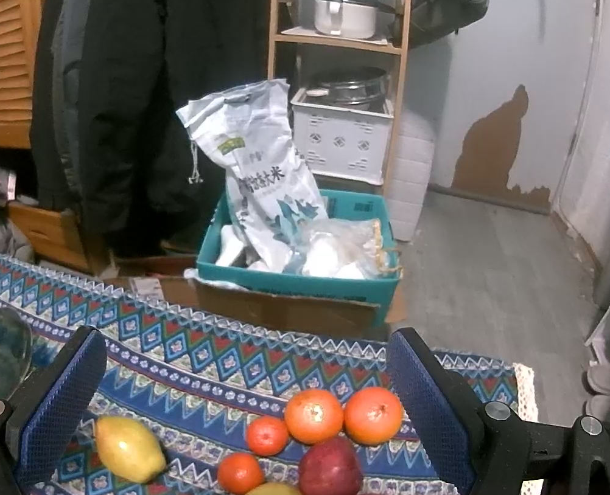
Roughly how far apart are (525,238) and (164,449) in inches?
62.83

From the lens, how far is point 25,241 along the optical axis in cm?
97.4

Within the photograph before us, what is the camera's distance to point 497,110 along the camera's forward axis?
1.423 meters

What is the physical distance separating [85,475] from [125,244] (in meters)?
0.772

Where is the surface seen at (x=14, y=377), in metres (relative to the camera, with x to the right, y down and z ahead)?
(-0.381, 0.184, 0.372)

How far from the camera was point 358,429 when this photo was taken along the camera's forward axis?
1.206 ft

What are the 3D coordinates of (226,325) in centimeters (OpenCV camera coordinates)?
(-10.2, 10.3, 47.9)

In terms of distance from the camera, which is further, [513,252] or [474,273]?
[513,252]

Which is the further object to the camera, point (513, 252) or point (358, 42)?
point (513, 252)

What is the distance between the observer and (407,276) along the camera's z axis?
1.197 meters

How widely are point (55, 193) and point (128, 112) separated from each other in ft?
1.042

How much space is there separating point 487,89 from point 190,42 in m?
1.302

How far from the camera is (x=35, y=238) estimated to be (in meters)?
0.975

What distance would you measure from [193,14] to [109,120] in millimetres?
261

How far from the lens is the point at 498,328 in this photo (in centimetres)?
103.1

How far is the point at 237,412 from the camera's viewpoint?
40.8cm

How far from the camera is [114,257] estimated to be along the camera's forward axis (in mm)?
1053

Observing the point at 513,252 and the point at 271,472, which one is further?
the point at 513,252

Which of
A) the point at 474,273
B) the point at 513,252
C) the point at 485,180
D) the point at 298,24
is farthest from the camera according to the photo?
the point at 485,180

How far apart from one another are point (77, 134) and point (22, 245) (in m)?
0.604

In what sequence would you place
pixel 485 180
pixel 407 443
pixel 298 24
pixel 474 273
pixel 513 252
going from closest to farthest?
pixel 407 443 → pixel 298 24 → pixel 474 273 → pixel 513 252 → pixel 485 180

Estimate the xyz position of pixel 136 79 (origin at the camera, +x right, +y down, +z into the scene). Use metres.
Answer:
(-0.299, -0.307, 0.585)

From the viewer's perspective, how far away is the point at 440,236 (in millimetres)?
1396
